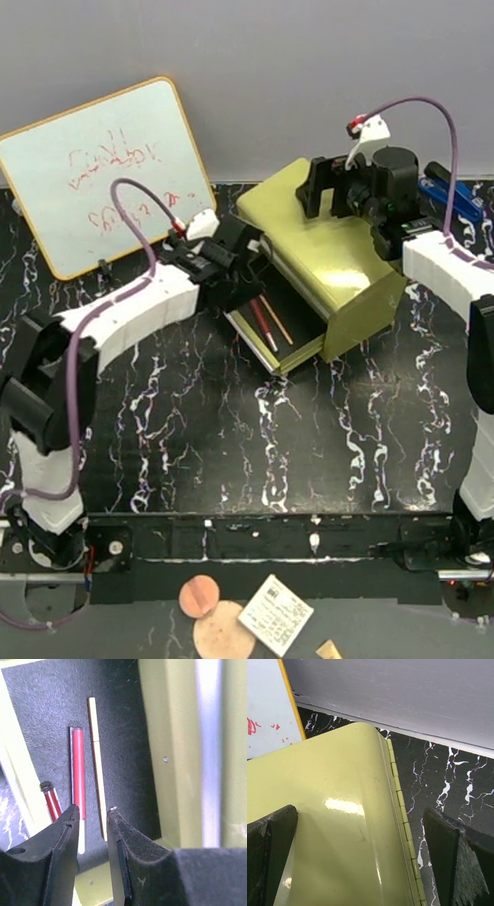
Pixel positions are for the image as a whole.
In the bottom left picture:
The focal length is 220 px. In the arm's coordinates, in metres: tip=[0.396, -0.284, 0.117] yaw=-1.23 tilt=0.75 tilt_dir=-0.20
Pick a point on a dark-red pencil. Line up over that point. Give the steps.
Dark-red pencil: at (77, 769)
Spot straight below the gripper: (56, 783)
Error right in the picture ≈ 0.017 m
Error up in the picture ≈ 0.014 m
Picture right, in the arm's axes = (cos(yaw), sin(yaw)) = (cos(-1.23), sin(-1.23)) = (0.334, -0.942)
Picture up, in the arm's axes = (-sin(yaw), cos(yaw)) = (0.942, 0.334)
Move = error right × picture right + error up × picture up = 0.017 × (0.334, -0.942) + 0.014 × (0.942, 0.334) = (0.019, -0.011) m
New position = tip + move = (0.396, -0.284) + (0.019, -0.011) = (0.415, -0.295) m
Length of the move = √(0.019² + (-0.011)²) = 0.022 m
Lined up to begin with (within 0.02 m)? 0.022 ≥ 0.02, so no
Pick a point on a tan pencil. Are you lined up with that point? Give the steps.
Tan pencil: at (97, 762)
Spot straight below the gripper: (56, 783)
Error right in the picture ≈ 0.041 m
Error up in the picture ≈ 0.019 m
Picture right, in the arm's axes = (cos(yaw), sin(yaw)) = (cos(-1.23), sin(-1.23)) = (0.334, -0.942)
Picture up, in the arm's axes = (-sin(yaw), cos(yaw)) = (0.942, 0.334)
Move = error right × picture right + error up × picture up = 0.041 × (0.334, -0.942) + 0.019 × (0.942, 0.334) = (0.032, -0.032) m
New position = tip + move = (0.396, -0.284) + (0.032, -0.032) = (0.428, -0.316) m
Length of the move = √(0.032² + (-0.032)²) = 0.045 m
Lined up (within 0.02 m)? 0.045 ≥ 0.02, so no
